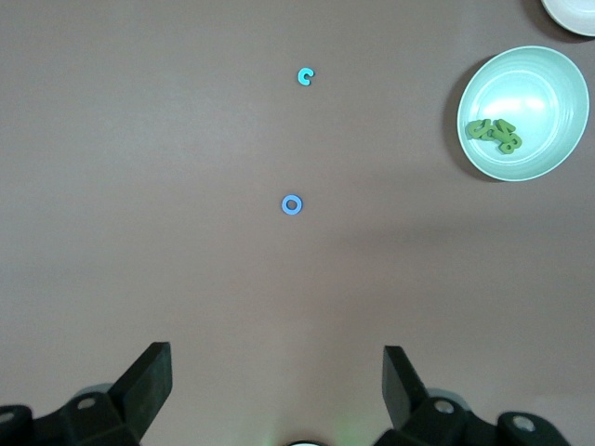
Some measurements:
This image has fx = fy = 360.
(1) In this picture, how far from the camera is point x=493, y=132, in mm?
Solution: About 564 millimeters
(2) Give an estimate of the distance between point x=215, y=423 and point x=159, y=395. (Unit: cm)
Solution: About 65.7 centimeters
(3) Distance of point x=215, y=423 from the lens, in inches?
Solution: About 27.6 inches
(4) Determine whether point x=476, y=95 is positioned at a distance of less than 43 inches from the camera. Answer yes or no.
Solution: Yes
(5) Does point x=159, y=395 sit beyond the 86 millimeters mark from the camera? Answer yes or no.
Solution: Yes
